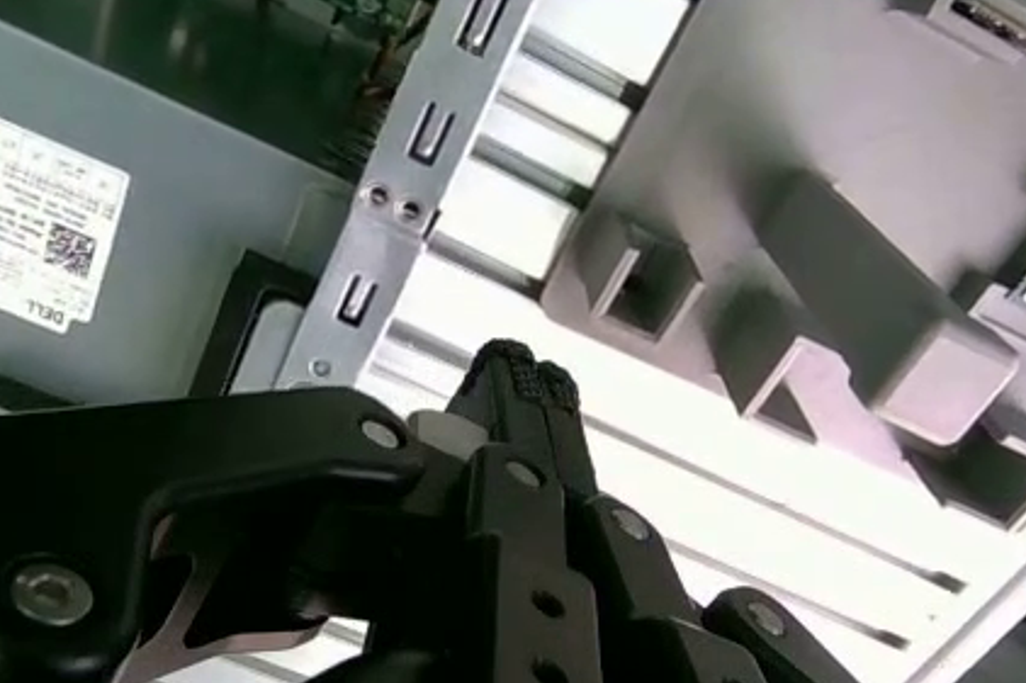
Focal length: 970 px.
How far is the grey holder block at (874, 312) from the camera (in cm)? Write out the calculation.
Actual size ≈ 2.9 cm
Opposite edges: (840, 351), (915, 268)
Size in the image = √((915 − 840)² + (351 − 268)²) = 112 px
Distance = focal length × actual size ÷ size in the image = 970 × 2.9 ÷ 112 = 25.1 cm
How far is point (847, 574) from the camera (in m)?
0.448
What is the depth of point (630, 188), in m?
0.352
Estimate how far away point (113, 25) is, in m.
0.216
